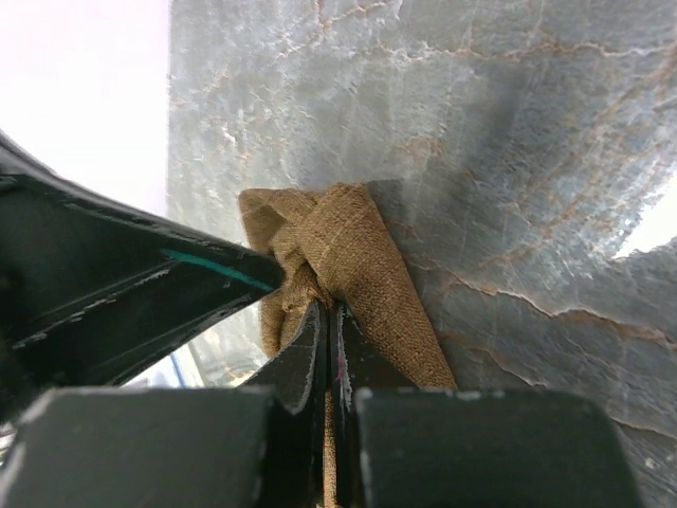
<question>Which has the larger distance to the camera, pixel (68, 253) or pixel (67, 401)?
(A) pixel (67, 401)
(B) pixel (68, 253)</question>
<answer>(B) pixel (68, 253)</answer>
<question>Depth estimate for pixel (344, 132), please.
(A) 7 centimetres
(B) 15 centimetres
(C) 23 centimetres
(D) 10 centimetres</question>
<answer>(B) 15 centimetres</answer>
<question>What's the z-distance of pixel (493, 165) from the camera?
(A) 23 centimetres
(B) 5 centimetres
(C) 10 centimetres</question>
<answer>(C) 10 centimetres</answer>
